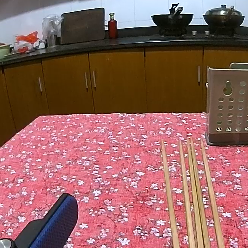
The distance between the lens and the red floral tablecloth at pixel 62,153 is 44.2 cm.
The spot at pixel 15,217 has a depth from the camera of 28.3 cm.
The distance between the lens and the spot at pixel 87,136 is 50.4 cm.
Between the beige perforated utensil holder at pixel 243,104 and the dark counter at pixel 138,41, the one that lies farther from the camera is the dark counter.
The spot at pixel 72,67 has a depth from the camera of 159.2 cm.
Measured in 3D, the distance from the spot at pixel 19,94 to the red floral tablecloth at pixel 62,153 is 152.0 cm.
